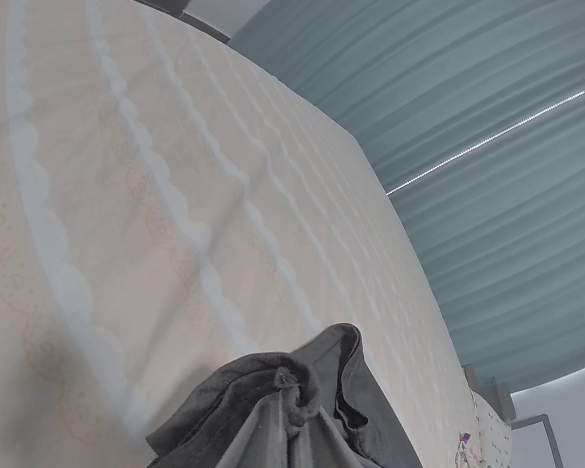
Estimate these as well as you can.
In this picture, how far from the camera is the spot at pixel (x=440, y=159)?
Answer: About 4.3 feet
the spot at pixel (x=277, y=53) or the spot at pixel (x=222, y=196) nearer to camera
Answer: The spot at pixel (x=222, y=196)
Depth reading at the spot at pixel (x=221, y=147)?
Answer: About 0.7 feet
Which sits further from the lens, the spot at pixel (x=180, y=136) or the spot at pixel (x=343, y=118)?
Answer: The spot at pixel (x=343, y=118)
i need the depth for the spot at pixel (x=263, y=61)
Answer: About 5.6 feet
Next, the distance between the spot at pixel (x=277, y=53) and the spot at pixel (x=343, y=118).
Answer: About 2.4 feet
